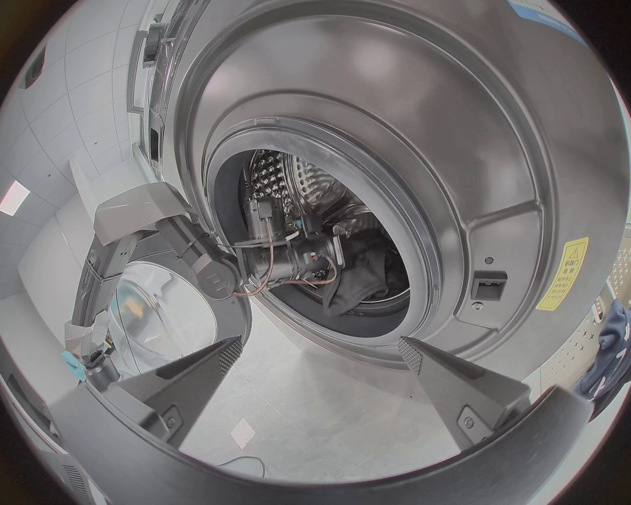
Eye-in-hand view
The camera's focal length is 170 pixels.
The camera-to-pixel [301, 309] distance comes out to 32.8 cm.
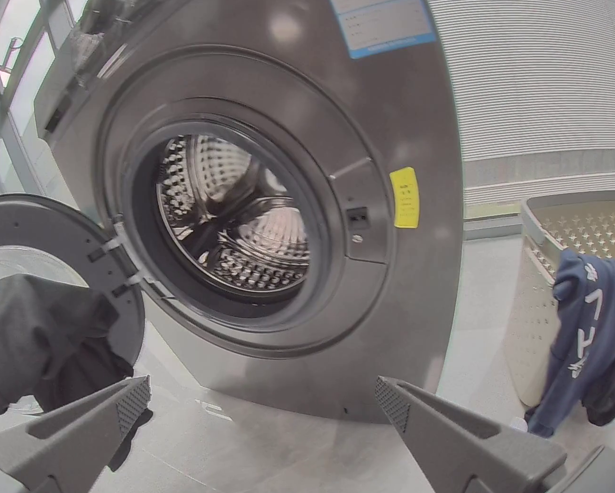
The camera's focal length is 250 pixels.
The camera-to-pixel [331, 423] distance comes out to 47.6 cm.
